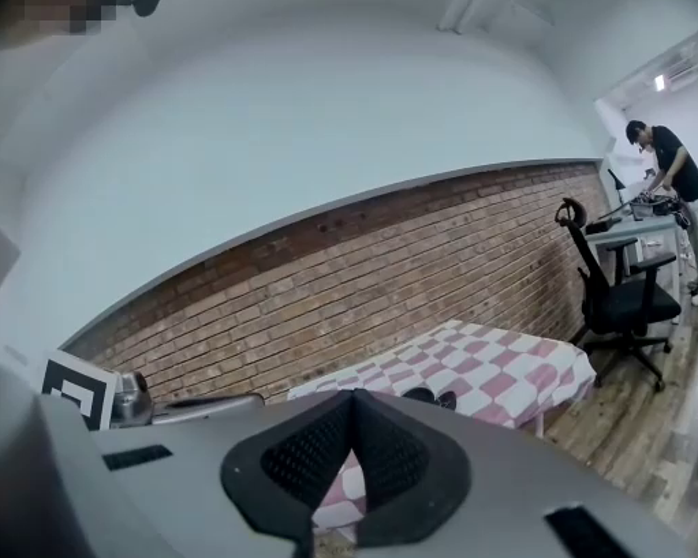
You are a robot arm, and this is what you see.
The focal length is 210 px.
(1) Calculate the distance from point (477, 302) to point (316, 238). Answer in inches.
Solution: Somewhere around 34.1 in.
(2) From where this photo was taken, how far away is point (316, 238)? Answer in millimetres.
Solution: Estimated at 901 mm.
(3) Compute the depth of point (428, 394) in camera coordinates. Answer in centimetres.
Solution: Approximately 45.1 cm.
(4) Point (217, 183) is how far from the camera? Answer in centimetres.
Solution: The camera is 73.8 cm from point (217, 183).
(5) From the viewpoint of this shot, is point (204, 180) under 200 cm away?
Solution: yes
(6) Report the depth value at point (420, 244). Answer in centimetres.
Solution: 94.6 cm.
